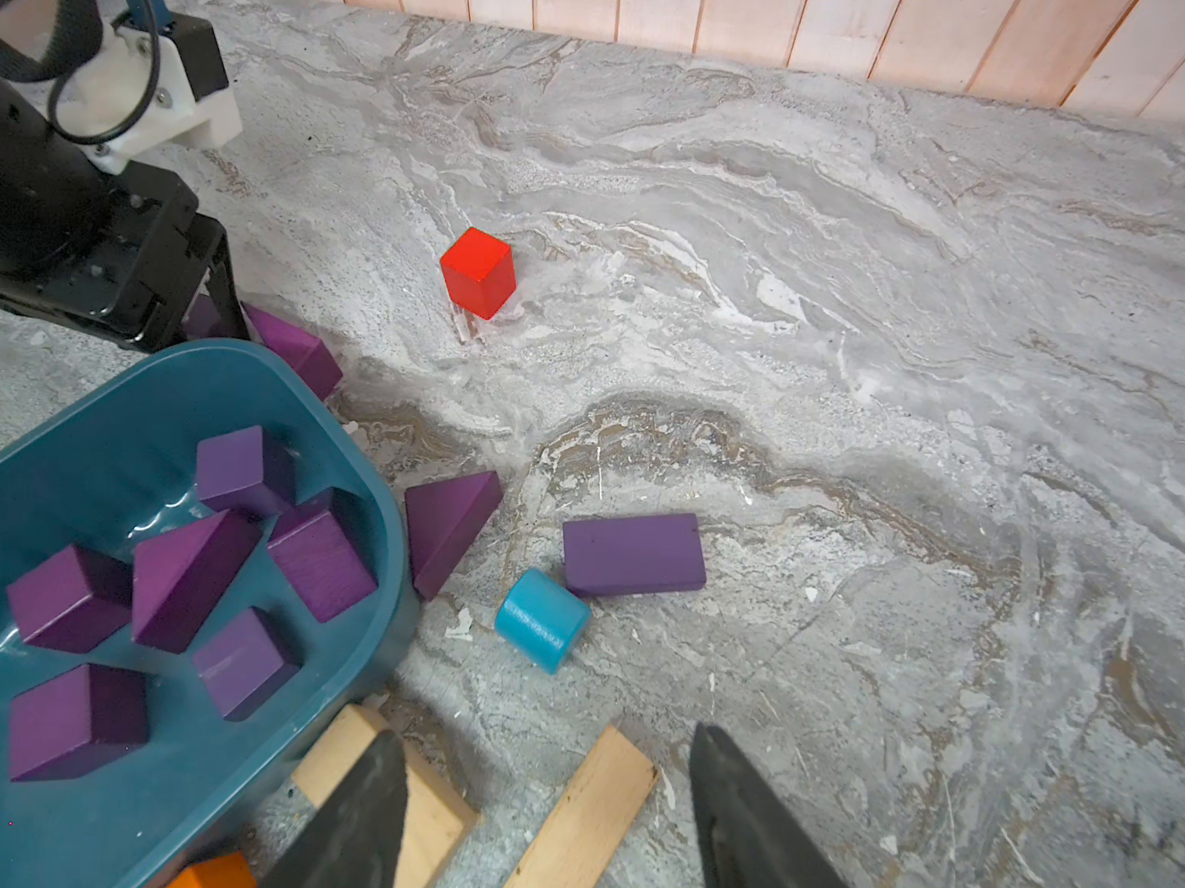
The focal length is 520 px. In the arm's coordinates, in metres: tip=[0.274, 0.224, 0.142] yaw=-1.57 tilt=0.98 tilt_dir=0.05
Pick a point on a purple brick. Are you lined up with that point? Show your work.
Purple brick: at (644, 553)
Going straight down, the gripper lands at: (578, 769)
Error right in the picture ≈ 0.030 m
Error up in the picture ≈ 0.077 m
Picture right, in the arm's axes = (cos(yaw), sin(yaw)) = (cos(-1.57), sin(-1.57)) = (0.001, -1.000)
Picture up, in the arm's axes = (-sin(yaw), cos(yaw)) = (1.000, 0.001)
Move = error right * picture right + error up * picture up = 0.030 * (0.001, -1.000) + 0.077 * (1.000, 0.001) = (0.077, -0.030) m
Target = tip + move = (0.274, 0.224) + (0.077, -0.030) = (0.351, 0.194) m
Distance to move = sqrt(0.077^2 + (-0.030)^2) = 0.083 m
Lined up (within 0.02 m)? 0.083 >= 0.02, so no
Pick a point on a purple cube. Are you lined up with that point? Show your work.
Purple cube: at (76, 718)
Going straight down, the gripper lands at: (578, 769)
Error right in the picture ≈ -0.189 m
Error up in the picture ≈ 0.013 m
Picture right, in the arm's axes = (cos(yaw), sin(yaw)) = (cos(-1.57), sin(-1.57)) = (0.001, -1.000)
Picture up, in the arm's axes = (-sin(yaw), cos(yaw)) = (1.000, 0.001)
Move = error right * picture right + error up * picture up = -0.189 * (0.001, -1.000) + 0.013 * (1.000, 0.001) = (0.013, 0.189) m
Target = tip + move = (0.274, 0.224) + (0.013, 0.189) = (0.287, 0.413) m
Distance to move = sqrt(0.013^2 + 0.189^2) = 0.189 m
Lined up (within 0.02 m)? 0.189 >= 0.02, so no
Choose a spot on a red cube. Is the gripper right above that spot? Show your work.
Red cube: at (477, 260)
Going straight down, the gripper lands at: (578, 769)
Error right in the picture ≈ -0.052 m
Error up in the picture ≈ 0.230 m
Picture right, in the arm's axes = (cos(yaw), sin(yaw)) = (cos(-1.57), sin(-1.57)) = (0.001, -1.000)
Picture up, in the arm's axes = (-sin(yaw), cos(yaw)) = (1.000, 0.001)
Move = error right * picture right + error up * picture up = -0.052 * (0.001, -1.000) + 0.230 * (1.000, 0.001) = (0.230, 0.052) m
Target = tip + move = (0.274, 0.224) + (0.230, 0.052) = (0.504, 0.276) m
Distance to move = sqrt(0.230^2 + 0.052^2) = 0.236 m
Lined up (within 0.02 m)? 0.236 >= 0.02, so no
